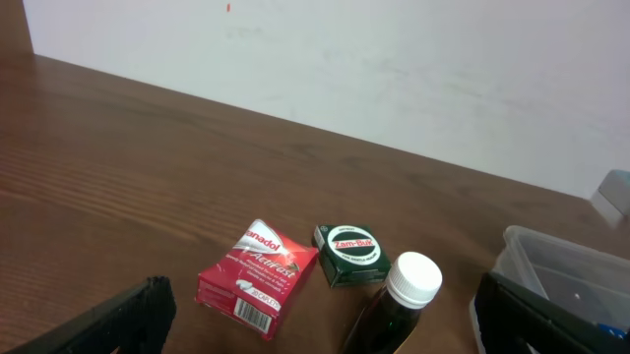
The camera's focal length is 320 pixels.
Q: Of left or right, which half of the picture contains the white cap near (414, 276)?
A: Right
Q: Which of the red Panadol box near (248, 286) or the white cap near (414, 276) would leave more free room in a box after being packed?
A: The white cap
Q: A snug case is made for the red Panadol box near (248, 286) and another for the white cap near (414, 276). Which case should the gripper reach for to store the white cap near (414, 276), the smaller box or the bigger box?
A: The smaller box
